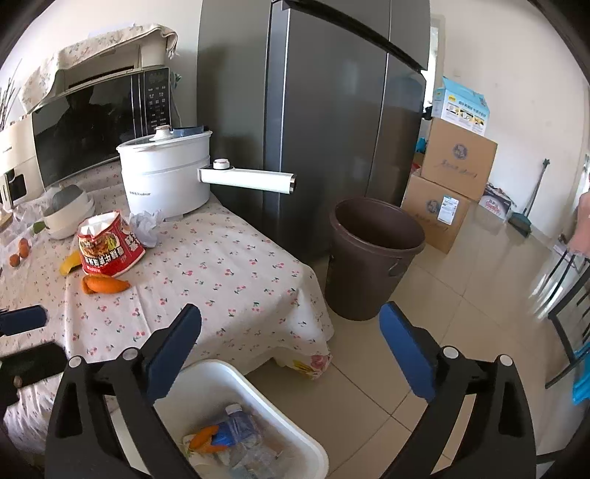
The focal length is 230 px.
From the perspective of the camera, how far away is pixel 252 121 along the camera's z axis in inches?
20.45

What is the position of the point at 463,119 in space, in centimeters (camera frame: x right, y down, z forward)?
(77.5, -55.7, 67.5)

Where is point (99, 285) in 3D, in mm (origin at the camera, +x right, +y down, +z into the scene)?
(-295, 64, 255)

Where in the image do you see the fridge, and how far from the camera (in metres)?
(332, 129), 0.541 metres

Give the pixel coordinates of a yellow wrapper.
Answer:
[70,262]

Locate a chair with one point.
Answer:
[564, 334]

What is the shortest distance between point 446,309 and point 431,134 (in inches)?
29.22

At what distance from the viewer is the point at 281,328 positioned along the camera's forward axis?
0.36 meters

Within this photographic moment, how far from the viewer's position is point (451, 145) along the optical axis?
2.441ft

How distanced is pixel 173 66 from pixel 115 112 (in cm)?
40.5

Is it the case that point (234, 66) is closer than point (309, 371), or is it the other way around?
point (309, 371)

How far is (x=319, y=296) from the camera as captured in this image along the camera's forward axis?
38.4 cm

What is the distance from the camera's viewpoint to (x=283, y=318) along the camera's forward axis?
1.114 feet

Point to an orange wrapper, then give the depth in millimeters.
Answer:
(105, 285), 259 millimeters

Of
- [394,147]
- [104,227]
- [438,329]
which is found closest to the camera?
[104,227]

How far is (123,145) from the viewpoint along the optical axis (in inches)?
14.72

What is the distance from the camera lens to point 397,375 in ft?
1.61

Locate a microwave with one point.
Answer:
[85, 122]

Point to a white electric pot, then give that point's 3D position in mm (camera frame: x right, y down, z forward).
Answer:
(166, 177), at (-253, -136, 399)

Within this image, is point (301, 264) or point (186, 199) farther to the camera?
point (186, 199)

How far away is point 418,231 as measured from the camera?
0.54 metres

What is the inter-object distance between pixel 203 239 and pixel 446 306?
0.84 m

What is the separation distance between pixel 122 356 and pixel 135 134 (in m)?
0.69
